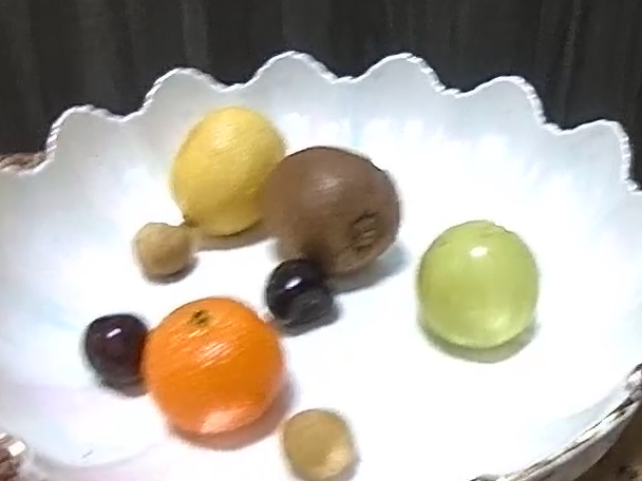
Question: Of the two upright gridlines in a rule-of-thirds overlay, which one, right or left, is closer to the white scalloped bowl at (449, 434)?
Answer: right

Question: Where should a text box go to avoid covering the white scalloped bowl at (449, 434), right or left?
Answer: left

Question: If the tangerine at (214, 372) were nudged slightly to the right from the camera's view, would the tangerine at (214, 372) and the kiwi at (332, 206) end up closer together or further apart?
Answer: closer together

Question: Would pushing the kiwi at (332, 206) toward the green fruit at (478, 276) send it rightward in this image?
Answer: yes

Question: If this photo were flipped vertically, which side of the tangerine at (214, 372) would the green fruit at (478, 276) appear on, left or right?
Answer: right

